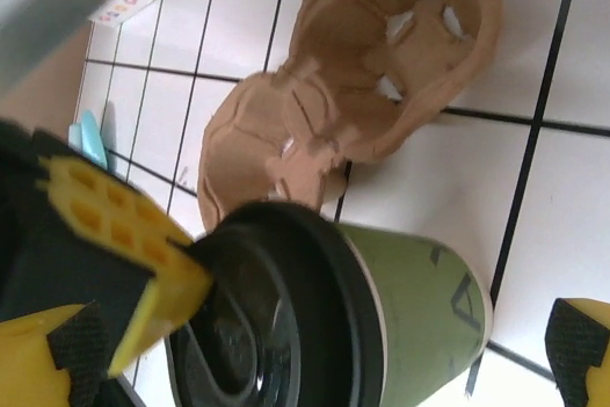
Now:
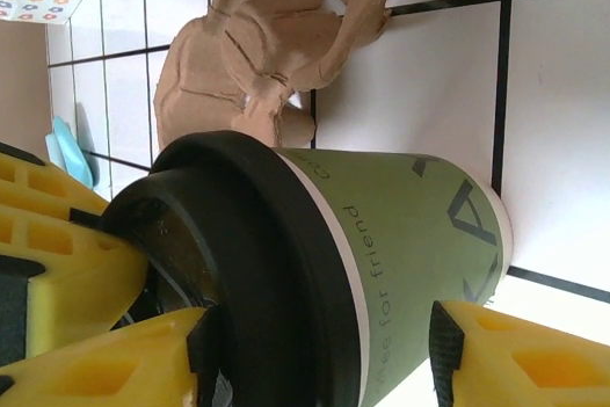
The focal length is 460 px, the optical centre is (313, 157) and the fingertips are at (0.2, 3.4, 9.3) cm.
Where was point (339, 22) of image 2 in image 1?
[392, 108]
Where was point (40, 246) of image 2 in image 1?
[150, 255]
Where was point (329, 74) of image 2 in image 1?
[382, 155]
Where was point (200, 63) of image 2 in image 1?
[256, 108]
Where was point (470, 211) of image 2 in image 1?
[466, 302]
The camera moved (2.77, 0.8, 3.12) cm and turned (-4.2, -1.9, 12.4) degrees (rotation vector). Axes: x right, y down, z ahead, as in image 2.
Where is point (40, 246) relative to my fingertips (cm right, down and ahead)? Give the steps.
Same point in image 1: (150, 255)
Lens distortion: small
Without the rotation = (150, 255) rotated by (4.2, 1.9, -12.4) degrees = (190, 250)
Disparity in x = 190 - 40 = 150 px
Pixels from centre = 190 - 313 = -123 px
Depth = (focal length * move right - pixels from centre * move ahead) / disparity = (460 * 2.77 - (-123) * 3.12) / 150 = (1274.2 - (-383.76)) / 150 = 1657.96 / 150 = 11.1 cm
Right of the camera = (x - centre x) * depth / focal length = (40 - 313) * 11.1 / 460 = -6.6 cm
Down from the camera = (y - centre y) * depth / focal length = (246 - 157) * 11.1 / 460 = 2.1 cm
From the fingertips = (right, down, depth) - fingertips = (-6.6, 2.1, 11.1) - (0.2, 3.4, 9.3) = (-6.8, -1.3, 1.8) cm
If I closed now, would that point be between the fingertips? no
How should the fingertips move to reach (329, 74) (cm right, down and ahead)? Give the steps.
Same point in image 1: (382, 155)
Lens distortion: small
Without the rotation = (382, 155) rotated by (4.2, 1.9, -12.4) degrees = (392, 105)
Disparity in x = 392 - 329 = 63 px
Pixels from centre = 392 - 313 = 79 px
Depth = (focal length * move right - pixels from centre * move ahead) / disparity = (460 * 2.77 - 79 * 3.12) / 63 = (1274.2 - 246.48) / 63 = 1027.72 / 63 = 16.3 cm
Right of the camera = (x - centre x) * depth / focal length = (329 - 313) * 16.3 / 460 = 0.6 cm
Down from the camera = (y - centre y) * depth / focal length = (74 - 157) * 16.3 / 460 = -2.9 cm
From the fingertips = (right, down, depth) - fingertips = (0.6, -2.9, 16.3) - (0.2, 3.4, 9.3) = (0.4, -6.3, 7.0) cm
If I closed now, would that point be between the fingertips? no
